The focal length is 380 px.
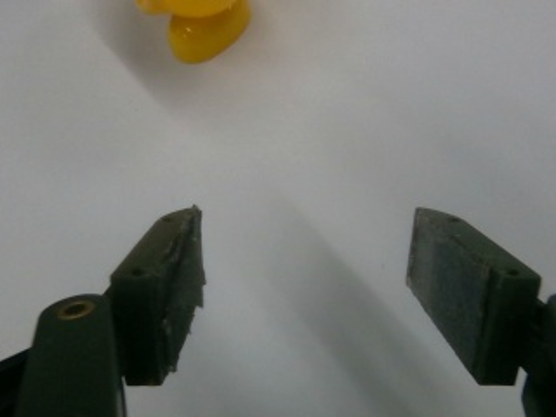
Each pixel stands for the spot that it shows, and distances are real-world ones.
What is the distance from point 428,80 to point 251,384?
0.152m

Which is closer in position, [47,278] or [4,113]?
[47,278]

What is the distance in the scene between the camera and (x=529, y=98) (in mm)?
167

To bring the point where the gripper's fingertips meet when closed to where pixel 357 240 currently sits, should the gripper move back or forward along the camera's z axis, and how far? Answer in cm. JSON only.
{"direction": "forward", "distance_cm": 3.8}

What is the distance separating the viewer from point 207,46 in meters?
0.189

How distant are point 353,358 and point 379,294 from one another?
2.5cm

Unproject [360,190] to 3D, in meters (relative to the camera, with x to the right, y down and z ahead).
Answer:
(0.035, -0.008, 0.159)

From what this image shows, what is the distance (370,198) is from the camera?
0.157 m

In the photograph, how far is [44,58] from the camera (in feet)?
0.686

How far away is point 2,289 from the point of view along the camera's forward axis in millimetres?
157

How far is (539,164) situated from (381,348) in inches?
3.93

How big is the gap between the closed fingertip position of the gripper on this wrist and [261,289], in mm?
44

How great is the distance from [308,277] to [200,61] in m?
0.124

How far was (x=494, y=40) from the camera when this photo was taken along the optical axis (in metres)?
0.181

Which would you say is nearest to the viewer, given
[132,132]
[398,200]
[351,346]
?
[351,346]

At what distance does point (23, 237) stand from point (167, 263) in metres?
0.130

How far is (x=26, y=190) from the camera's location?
0.175m

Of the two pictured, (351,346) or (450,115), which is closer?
(351,346)

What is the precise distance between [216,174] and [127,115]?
60 millimetres

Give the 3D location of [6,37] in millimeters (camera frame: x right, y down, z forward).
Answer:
(-162, -102, 220)

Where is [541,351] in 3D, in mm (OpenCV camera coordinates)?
(45, 25, 65)

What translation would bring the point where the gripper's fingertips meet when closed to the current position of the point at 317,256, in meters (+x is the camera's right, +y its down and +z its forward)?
(0.008, 0.012, 0.037)

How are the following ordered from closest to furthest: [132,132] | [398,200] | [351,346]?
1. [351,346]
2. [398,200]
3. [132,132]

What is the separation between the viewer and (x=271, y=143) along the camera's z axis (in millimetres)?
171

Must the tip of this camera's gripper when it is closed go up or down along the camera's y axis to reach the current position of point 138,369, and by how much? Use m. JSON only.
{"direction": "down", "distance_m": 0.024}

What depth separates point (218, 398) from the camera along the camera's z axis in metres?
0.134

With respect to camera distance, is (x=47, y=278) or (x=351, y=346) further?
(x=47, y=278)
